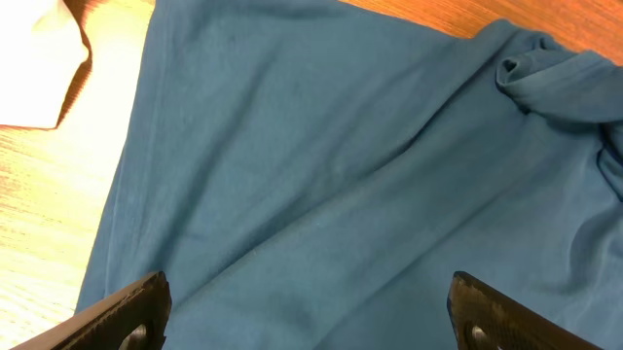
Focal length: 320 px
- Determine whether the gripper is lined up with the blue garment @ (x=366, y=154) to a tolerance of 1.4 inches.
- no
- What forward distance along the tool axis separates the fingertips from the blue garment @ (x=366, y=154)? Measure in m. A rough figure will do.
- 0.20 metres
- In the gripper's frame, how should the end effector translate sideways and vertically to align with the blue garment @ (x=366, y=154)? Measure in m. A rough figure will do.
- right 0.05 metres / down 0.04 metres
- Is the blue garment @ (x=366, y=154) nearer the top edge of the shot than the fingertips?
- yes
